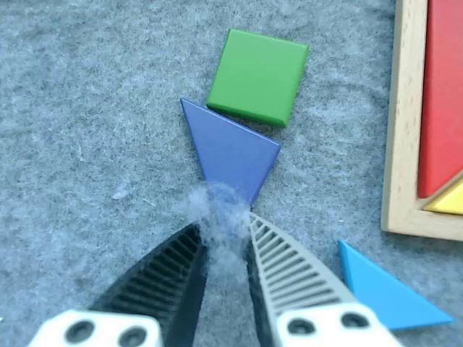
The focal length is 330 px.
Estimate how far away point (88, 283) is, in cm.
13.7
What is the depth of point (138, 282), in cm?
9.1
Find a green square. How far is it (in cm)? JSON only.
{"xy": [260, 75], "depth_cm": 13.3}
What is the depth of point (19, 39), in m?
0.16
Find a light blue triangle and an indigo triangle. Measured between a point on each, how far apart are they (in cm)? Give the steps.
Light blue triangle: at (387, 292), depth: about 11.7 cm
Indigo triangle: at (231, 152), depth: about 13.0 cm
Offset in the image plane: about 7.5 cm
Depth offset = 13.0 - 11.7 = 1.3 cm
Distance = sqrt(offset in the image plane^2 + depth offset^2) = sqrt(7.5^2 + 1.3^2) = 7.6 cm
